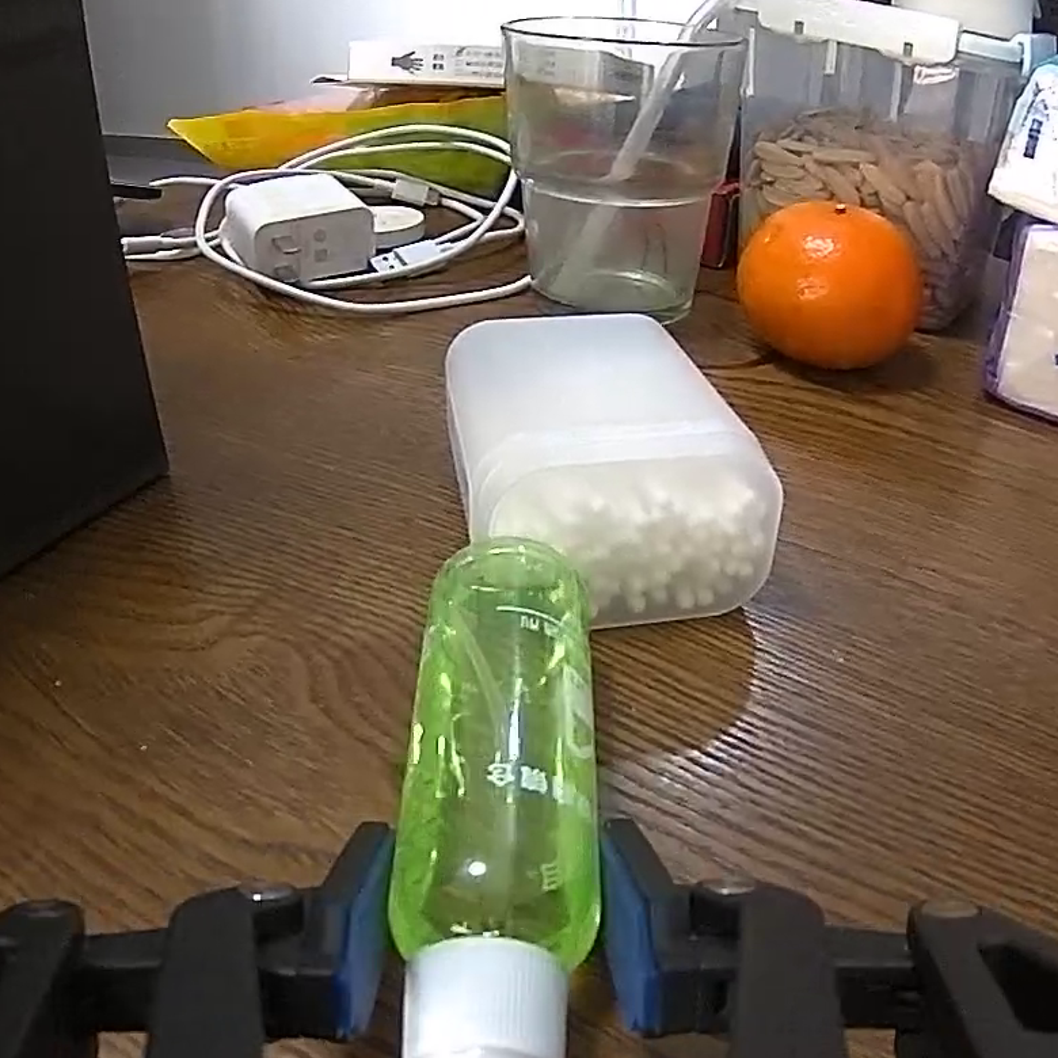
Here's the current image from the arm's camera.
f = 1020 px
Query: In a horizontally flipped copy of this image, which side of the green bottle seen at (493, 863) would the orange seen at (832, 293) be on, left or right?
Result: left
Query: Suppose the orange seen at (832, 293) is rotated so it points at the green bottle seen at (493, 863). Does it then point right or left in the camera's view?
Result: left
